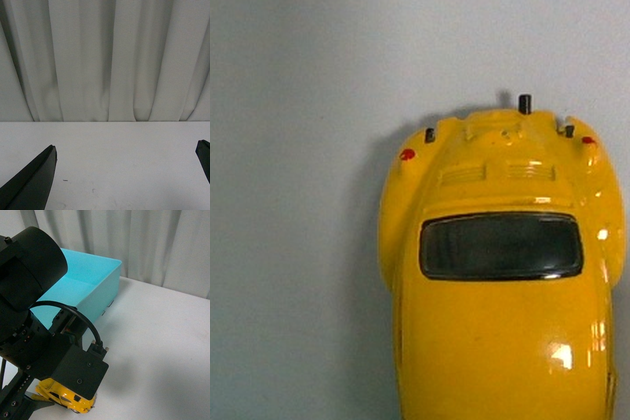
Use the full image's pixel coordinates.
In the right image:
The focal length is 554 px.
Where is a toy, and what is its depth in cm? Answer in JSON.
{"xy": [506, 359], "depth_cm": 8.2}
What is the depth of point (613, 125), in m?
0.10
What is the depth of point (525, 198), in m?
0.09
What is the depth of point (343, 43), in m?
0.11
